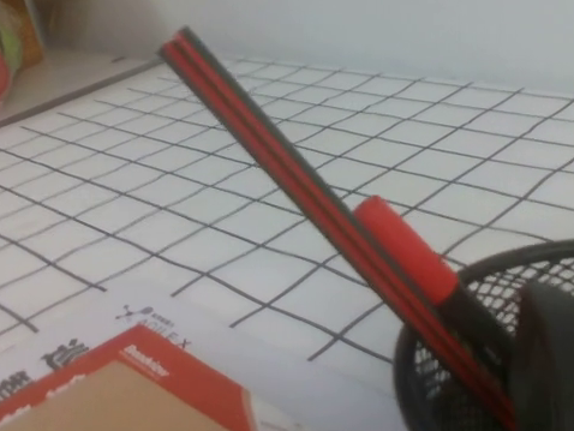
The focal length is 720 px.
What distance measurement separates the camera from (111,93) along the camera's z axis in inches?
30.10

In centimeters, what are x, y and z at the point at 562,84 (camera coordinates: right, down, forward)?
(21.2, -10.1, 55.3)

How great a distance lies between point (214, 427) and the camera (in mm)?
245

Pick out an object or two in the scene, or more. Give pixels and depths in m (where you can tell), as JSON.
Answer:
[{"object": "red-and-black pencil", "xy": [257, 131], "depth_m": 0.117}, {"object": "red pen", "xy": [407, 252]}]

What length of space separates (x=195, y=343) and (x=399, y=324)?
0.091 metres

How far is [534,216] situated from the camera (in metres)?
0.388

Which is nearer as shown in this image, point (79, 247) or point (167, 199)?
point (79, 247)

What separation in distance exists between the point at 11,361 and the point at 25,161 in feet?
1.023

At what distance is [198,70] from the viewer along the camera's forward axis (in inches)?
4.51

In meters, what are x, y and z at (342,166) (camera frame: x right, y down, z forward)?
(0.038, -0.033, 0.489)

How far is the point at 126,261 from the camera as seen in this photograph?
0.415 m

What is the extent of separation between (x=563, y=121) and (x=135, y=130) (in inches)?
13.81

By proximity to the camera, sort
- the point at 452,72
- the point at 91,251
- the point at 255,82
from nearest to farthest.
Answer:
the point at 91,251 → the point at 452,72 → the point at 255,82

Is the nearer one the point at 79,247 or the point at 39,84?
the point at 79,247

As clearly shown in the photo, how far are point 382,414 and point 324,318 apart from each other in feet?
0.230

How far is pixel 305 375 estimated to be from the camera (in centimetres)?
29.8

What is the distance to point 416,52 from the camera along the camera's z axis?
63.4 centimetres

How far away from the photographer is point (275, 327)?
0.333m
